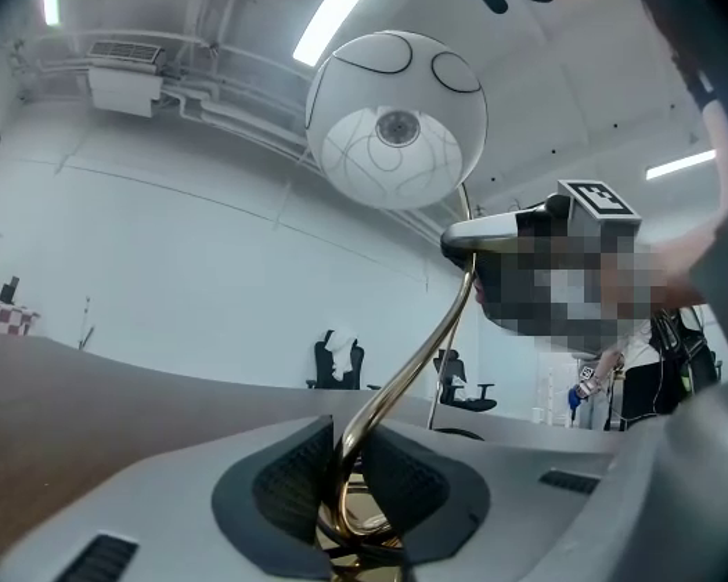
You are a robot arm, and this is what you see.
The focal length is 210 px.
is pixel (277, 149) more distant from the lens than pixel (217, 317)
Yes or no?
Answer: Yes.
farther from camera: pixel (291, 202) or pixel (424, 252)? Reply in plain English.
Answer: Given pixel (291, 202) and pixel (424, 252), the farther one from the lens is pixel (424, 252).
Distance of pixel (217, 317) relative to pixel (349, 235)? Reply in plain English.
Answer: Pixel (217, 317) lies at a distance from pixel (349, 235) of about 5.8 ft.
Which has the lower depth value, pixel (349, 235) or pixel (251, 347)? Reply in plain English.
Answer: Of pixel (349, 235) and pixel (251, 347), the shallower in depth is pixel (251, 347).
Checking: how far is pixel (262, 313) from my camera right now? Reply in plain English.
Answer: The camera sees pixel (262, 313) at a depth of 5.9 ft.
